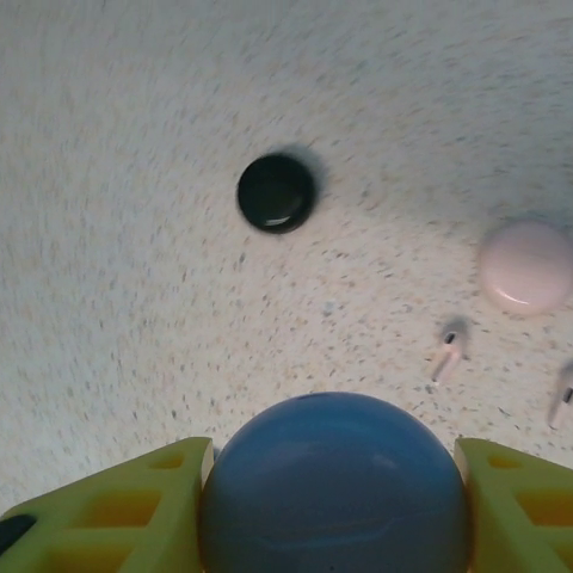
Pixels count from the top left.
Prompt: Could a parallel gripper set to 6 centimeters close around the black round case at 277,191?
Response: yep

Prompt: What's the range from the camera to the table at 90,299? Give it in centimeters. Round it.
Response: around 31 centimeters

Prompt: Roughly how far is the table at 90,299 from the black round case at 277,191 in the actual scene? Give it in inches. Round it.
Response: around 6 inches

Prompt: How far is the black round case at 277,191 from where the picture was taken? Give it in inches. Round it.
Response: around 11 inches

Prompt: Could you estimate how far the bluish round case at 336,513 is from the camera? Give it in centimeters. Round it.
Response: around 7 centimeters

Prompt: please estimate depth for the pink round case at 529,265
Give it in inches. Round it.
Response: around 9 inches

